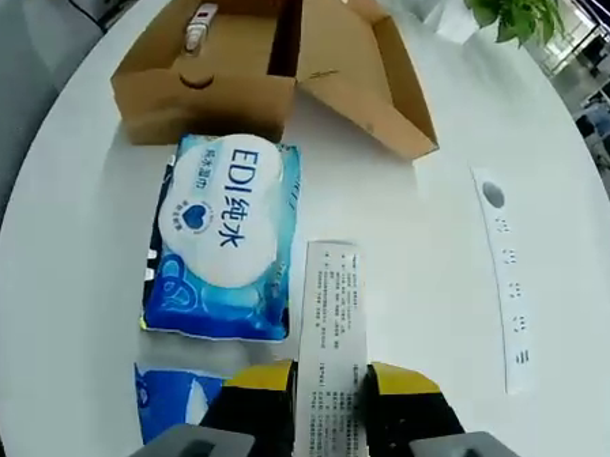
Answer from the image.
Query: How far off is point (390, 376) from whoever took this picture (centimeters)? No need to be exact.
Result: Roughly 9 cm from the viewpoint.
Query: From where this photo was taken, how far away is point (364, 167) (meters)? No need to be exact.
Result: 0.28 m or so.
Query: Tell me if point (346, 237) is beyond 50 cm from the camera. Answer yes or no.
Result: No
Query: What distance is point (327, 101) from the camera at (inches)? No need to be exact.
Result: 8 in.
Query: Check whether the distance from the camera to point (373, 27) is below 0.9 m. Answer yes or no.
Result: Yes
